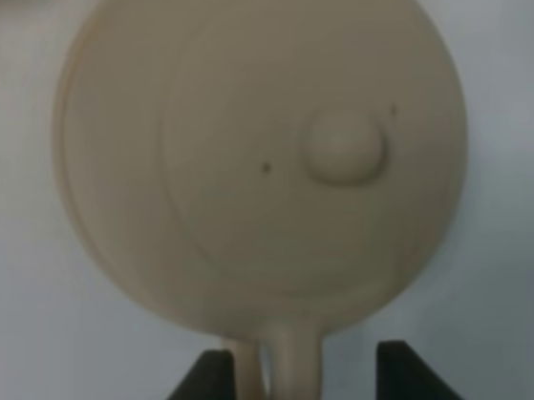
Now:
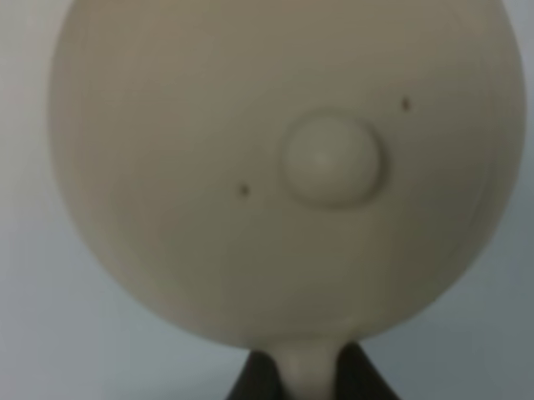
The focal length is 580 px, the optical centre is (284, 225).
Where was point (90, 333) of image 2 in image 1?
[65, 345]
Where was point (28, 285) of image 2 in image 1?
[6, 299]
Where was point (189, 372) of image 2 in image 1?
[160, 383]
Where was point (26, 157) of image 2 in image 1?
[8, 177]
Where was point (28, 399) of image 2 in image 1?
out of view
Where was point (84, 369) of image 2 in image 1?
[58, 380]
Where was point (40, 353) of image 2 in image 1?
[16, 365]
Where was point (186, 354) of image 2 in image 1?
[157, 365]
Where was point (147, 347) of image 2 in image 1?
[119, 358]
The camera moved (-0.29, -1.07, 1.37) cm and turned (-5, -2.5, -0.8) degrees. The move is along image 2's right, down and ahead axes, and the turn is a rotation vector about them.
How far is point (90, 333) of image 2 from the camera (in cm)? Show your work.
Same point in image 1: (65, 345)
Lens distortion: small
Corrected for the turn = (65, 345) rotated by (5, 2.5, 0.8) degrees = (95, 289)
Shift in y = 289 - 333 = -44 px
Pixels from centre = 289 - 225 = 64 px
Depth = (focal length * move down - pixels from centre * move ahead) / shift = (580 * (-1.07) - 64 * 1.37) / (-44) = (-620.6 - 87.68) / (-44) = -708.28 / (-44) = 16.1 cm
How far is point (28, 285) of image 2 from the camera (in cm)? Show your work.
Same point in image 1: (6, 299)
Lens distortion: small
Corrected for the turn = (6, 299) rotated by (5, 2.5, 0.8) degrees = (38, 243)
Shift in y = 243 - 285 = -42 px
Pixels from centre = 243 - 225 = 18 px
Depth = (focal length * move down - pixels from centre * move ahead) / shift = (580 * (-1.07) - 18 * 1.37) / (-42) = (-620.6 - 24.66) / (-42) = -645.26 / (-42) = 15.4 cm
